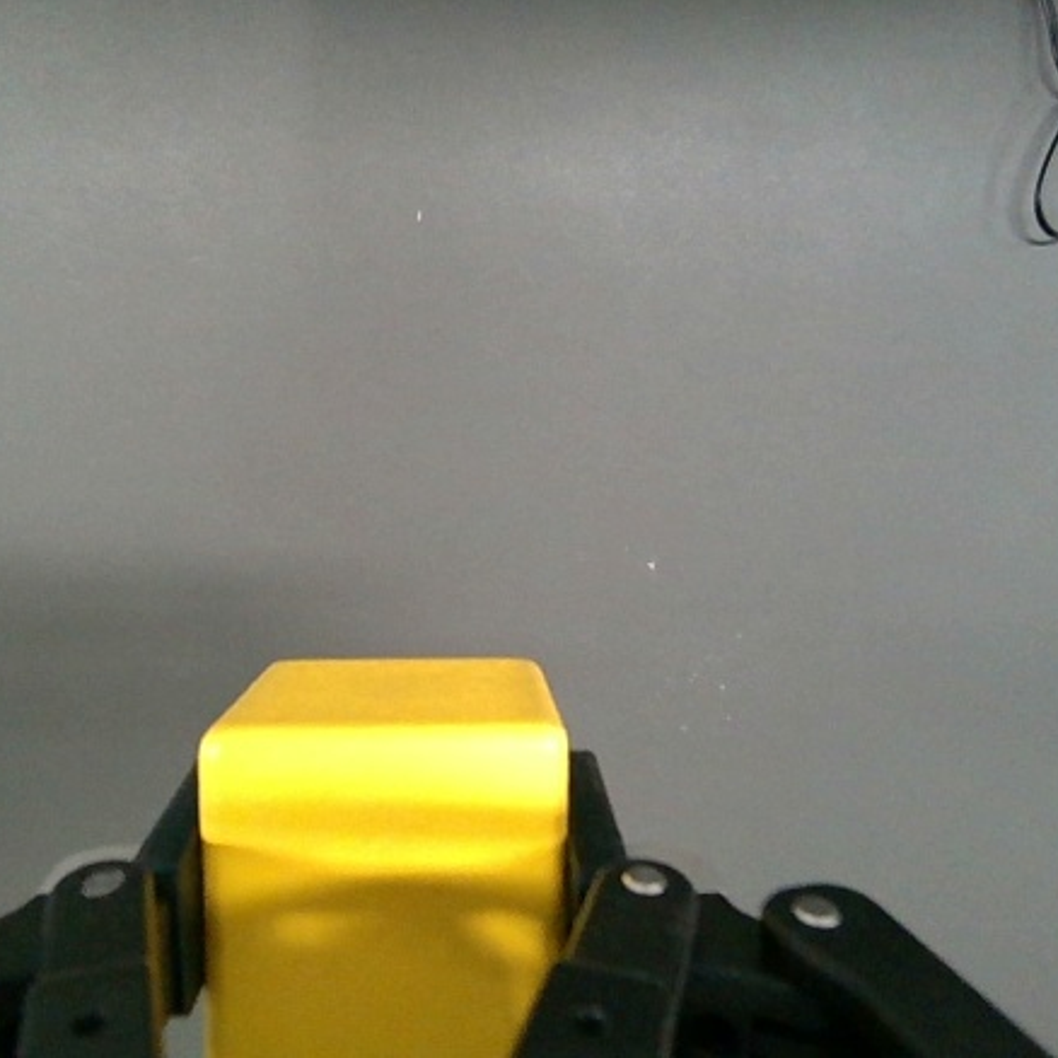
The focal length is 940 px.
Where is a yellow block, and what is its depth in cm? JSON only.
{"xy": [380, 793], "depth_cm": 12.2}
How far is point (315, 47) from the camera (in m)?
0.49
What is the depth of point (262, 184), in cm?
50.4
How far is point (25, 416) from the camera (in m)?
0.53
